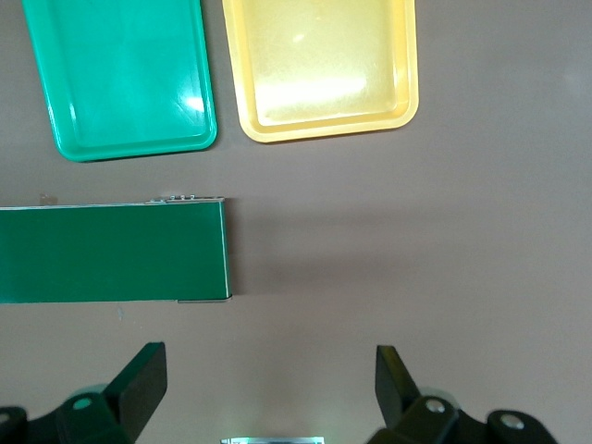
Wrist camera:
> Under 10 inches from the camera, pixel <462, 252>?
No.
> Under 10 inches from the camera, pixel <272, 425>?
No.
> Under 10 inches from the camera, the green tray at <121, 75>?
No.
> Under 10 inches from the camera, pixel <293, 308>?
No.
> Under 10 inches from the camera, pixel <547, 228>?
No.
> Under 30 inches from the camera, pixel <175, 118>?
Yes.
